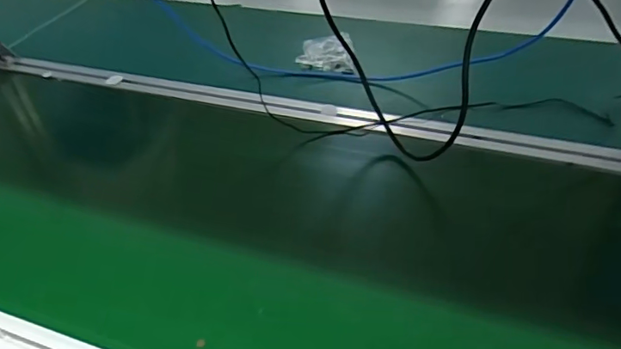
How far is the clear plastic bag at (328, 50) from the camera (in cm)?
88.8
